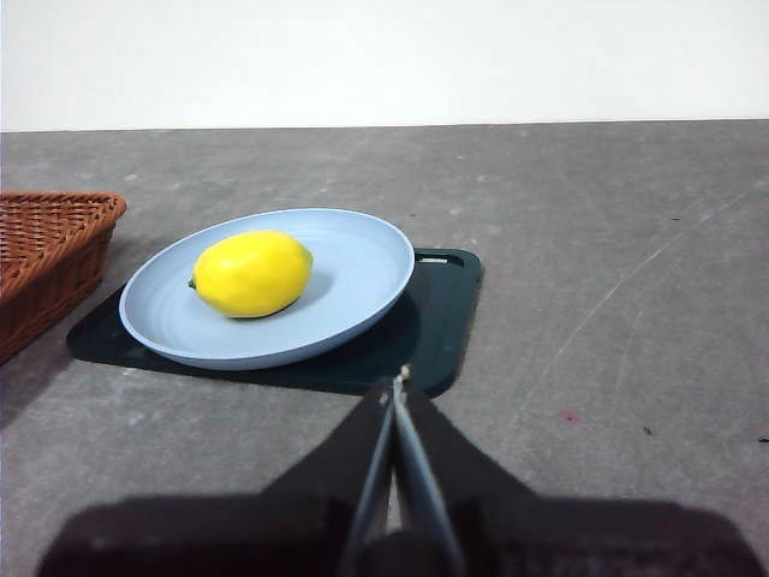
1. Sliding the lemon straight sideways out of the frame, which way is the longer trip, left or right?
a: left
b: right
b: right
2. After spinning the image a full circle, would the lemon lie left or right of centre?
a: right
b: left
b: left
